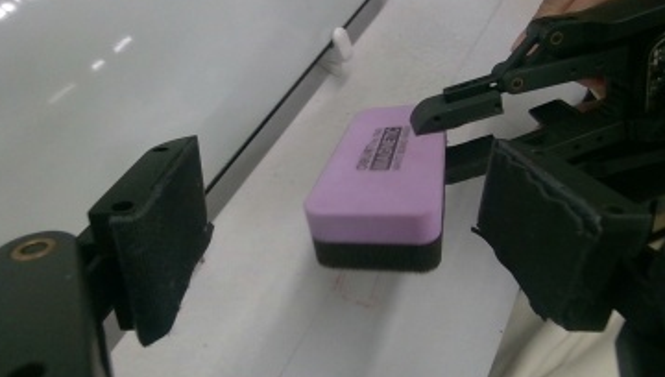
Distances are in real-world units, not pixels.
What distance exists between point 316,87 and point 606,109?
0.171 meters

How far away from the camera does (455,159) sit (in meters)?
0.207

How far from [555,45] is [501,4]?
0.240m

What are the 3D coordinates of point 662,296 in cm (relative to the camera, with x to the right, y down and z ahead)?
(5.3, 1.7, 6.5)

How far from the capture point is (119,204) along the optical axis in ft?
0.245

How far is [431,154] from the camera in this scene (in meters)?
0.179

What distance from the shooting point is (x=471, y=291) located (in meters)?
0.261

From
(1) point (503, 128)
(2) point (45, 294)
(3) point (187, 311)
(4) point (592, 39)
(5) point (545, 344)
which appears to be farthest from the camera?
(1) point (503, 128)

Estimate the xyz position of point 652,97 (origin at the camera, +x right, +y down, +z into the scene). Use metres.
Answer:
(0.139, -0.040, 0.179)

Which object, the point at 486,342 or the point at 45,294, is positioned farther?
the point at 486,342

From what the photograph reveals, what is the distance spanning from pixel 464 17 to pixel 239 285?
0.297 metres

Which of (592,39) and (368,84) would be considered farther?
(368,84)

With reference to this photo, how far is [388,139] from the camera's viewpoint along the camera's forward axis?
0.197m

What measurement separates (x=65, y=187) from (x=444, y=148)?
0.660 feet

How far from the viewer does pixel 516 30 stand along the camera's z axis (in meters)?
0.371

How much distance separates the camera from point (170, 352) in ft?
0.651

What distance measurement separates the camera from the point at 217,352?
20.5cm

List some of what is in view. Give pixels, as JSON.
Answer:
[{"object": "eraser", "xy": [379, 189]}]
